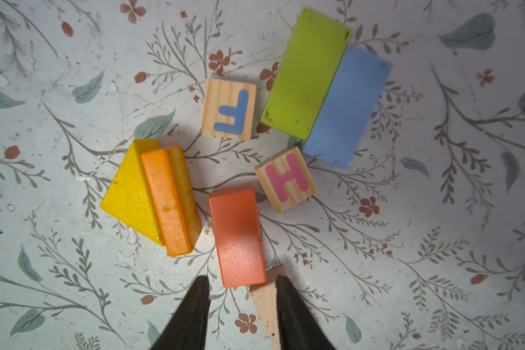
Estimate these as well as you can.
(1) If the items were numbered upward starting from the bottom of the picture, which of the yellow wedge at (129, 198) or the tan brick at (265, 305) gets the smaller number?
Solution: the tan brick
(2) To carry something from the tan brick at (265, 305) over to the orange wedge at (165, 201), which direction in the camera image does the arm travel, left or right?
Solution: left
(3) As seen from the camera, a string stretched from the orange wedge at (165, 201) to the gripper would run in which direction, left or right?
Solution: right
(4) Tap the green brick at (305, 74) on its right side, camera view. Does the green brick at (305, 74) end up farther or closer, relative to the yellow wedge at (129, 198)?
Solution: closer
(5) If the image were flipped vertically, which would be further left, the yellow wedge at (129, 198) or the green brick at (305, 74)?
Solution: the yellow wedge
